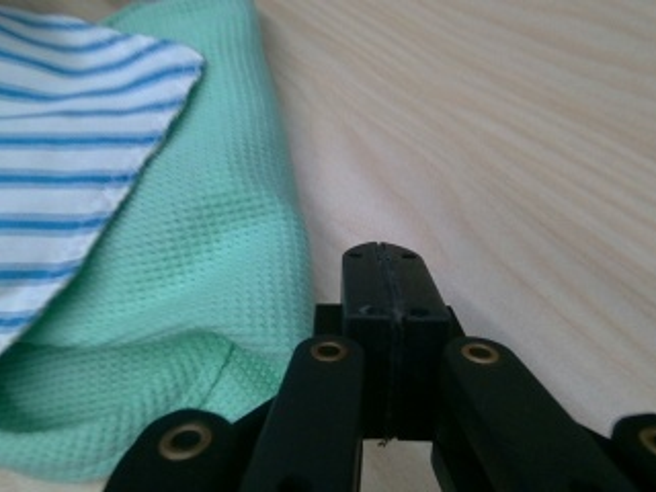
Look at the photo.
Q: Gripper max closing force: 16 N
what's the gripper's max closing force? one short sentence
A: The gripper's max closing force is 16 N.
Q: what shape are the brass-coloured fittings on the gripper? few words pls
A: Round rings
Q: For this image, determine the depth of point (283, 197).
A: 12.6cm
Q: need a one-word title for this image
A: Fabrics
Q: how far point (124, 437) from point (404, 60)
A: 16.6cm
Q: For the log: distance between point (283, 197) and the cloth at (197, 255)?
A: 3.1cm
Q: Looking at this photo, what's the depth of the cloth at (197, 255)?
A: 13.1cm
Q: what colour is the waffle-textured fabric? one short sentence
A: The waffle-textured fabric is mint green.
